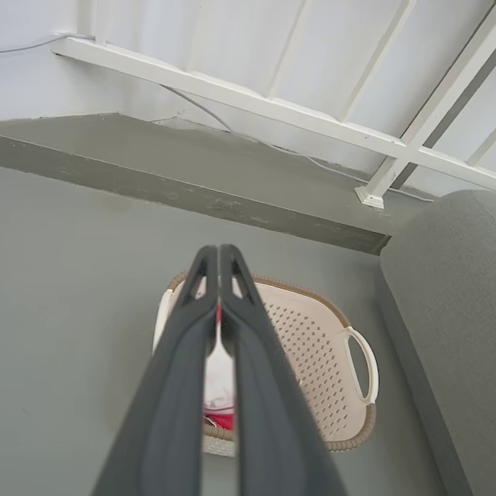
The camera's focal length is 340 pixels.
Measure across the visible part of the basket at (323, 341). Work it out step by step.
Physical size ~ 21.4 cm
Endpoints: (300, 288), (366, 438)
Size in the image = sqrt((366 - 300)**2 + (438 - 288)**2) = 164 px
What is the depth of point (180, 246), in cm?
71.7
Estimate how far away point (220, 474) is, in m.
0.43
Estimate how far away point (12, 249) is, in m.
0.59
